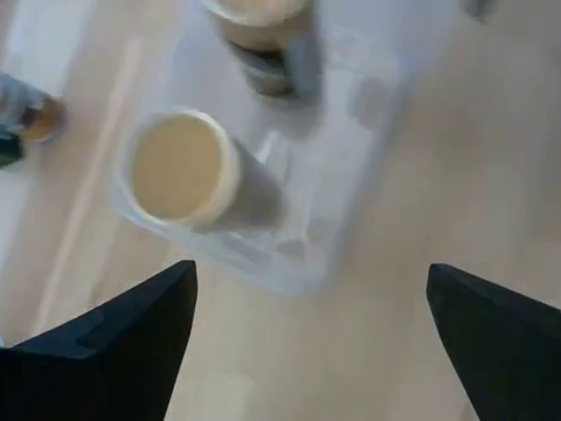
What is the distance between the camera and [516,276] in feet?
0.85

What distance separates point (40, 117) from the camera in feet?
0.96

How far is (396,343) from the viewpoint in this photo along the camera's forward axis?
264mm

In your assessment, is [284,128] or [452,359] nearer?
[452,359]

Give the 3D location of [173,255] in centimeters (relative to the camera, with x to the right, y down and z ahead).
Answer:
(-8.4, 3.5, 29.2)

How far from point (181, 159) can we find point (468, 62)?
0.724 feet

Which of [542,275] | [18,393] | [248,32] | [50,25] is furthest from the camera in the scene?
[50,25]

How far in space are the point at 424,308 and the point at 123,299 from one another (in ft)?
0.77

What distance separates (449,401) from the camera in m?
0.26

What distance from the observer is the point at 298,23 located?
0.620ft

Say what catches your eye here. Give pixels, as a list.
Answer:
- shallow clear tray [293,253]

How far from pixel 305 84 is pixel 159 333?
0.22 m

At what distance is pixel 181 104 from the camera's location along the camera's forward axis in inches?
11.93

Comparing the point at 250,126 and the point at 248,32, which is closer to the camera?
the point at 248,32

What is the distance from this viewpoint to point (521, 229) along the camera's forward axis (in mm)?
260

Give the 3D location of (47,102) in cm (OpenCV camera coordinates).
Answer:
(-18.8, -8.7, 29.7)

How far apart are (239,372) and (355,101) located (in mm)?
218

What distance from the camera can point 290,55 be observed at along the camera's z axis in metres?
0.21
